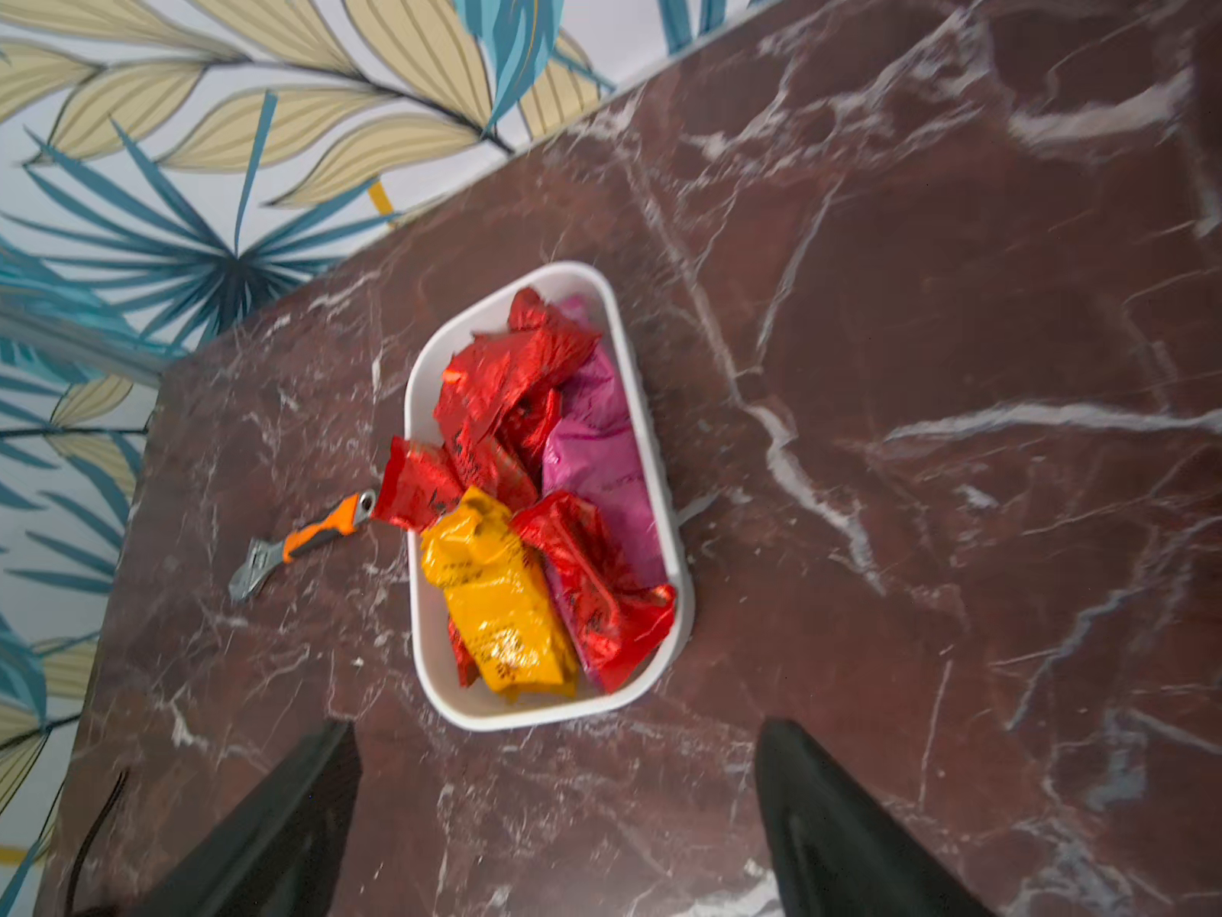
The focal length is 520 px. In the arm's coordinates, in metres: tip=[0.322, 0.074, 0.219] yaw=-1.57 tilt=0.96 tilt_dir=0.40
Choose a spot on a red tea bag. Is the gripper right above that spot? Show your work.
Red tea bag: pixel (619, 616)
Spot straight below the gripper: (755, 707)
Offset right in the image ≈ -0.036 m
Offset up in the image ≈ 0.035 m
Image right, in the arm's axes = (cos(yaw), sin(yaw)) = (cos(-1.57), sin(-1.57)) = (0.001, -1.000)
Image up, in the arm's axes = (-sin(yaw), cos(yaw)) = (1.000, 0.001)
Move = offset right * image right + offset up * image up = -0.036 * (0.001, -1.000) + 0.035 * (1.000, 0.001) = (0.035, 0.036) m
Target = tip + move = (0.322, 0.074) + (0.035, 0.036) = (0.357, 0.110) m
Distance to move = sqrt(0.035^2 + 0.036^2) = 0.050 m
Lined up (within 0.02 m)? 0.050 >= 0.02, so no
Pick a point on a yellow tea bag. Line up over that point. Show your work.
Yellow tea bag: pixel (481, 565)
Spot straight below the gripper: (755, 707)
Offset right in the image ≈ -0.109 m
Offset up in the image ≈ 0.062 m
Image right, in the arm's axes = (cos(yaw), sin(yaw)) = (cos(-1.57), sin(-1.57)) = (0.001, -1.000)
Image up, in the arm's axes = (-sin(yaw), cos(yaw)) = (1.000, 0.001)
Move = offset right * image right + offset up * image up = -0.109 * (0.001, -1.000) + 0.062 * (1.000, 0.001) = (0.062, 0.109) m
Target = tip + move = (0.322, 0.074) + (0.062, 0.109) = (0.384, 0.183) m
Distance to move = sqrt(0.062^2 + 0.109^2) = 0.125 m
Lined up before moving (within 0.02 m)? 0.125 >= 0.02, so no
